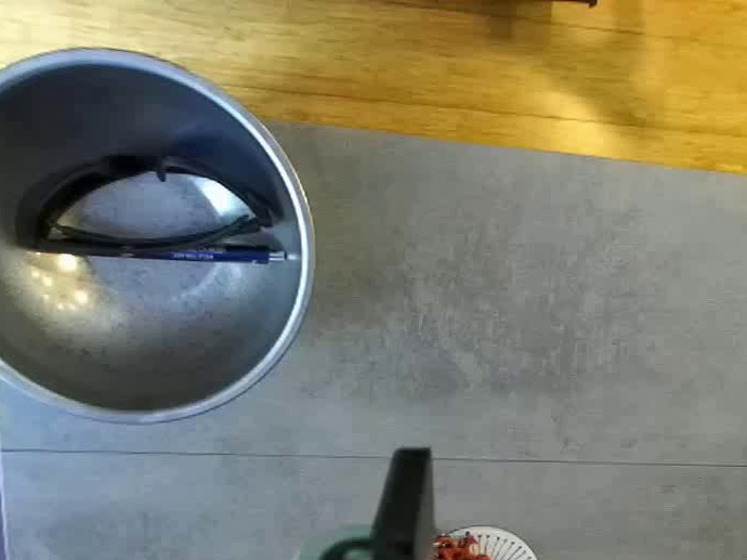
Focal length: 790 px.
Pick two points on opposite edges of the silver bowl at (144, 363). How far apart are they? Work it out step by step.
Actual size: about 19.4 cm
Opposite edges: (115, 51), (115, 415)
Size in pixels = 415 - 51 = 364 px
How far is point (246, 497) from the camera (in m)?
0.560
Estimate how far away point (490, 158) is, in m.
0.527
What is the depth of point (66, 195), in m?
0.467
